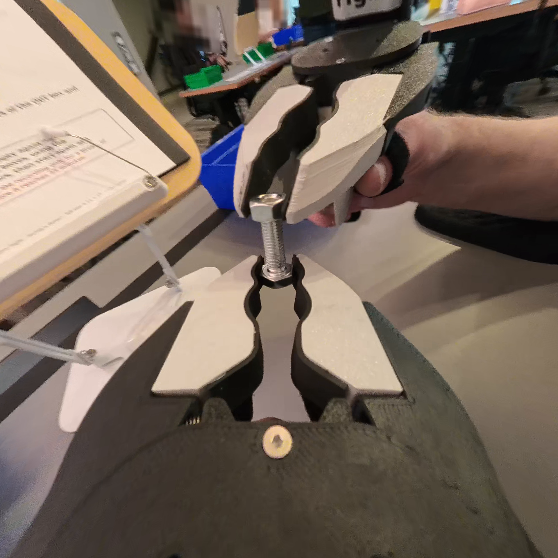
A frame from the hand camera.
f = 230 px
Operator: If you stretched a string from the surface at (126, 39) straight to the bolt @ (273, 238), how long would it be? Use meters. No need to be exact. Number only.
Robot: 6.62
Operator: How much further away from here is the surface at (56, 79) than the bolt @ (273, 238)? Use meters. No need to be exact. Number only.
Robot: 0.10
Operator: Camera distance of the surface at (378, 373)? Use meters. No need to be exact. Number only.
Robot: 0.07
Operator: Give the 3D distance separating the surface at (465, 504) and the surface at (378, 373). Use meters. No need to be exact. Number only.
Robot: 0.03
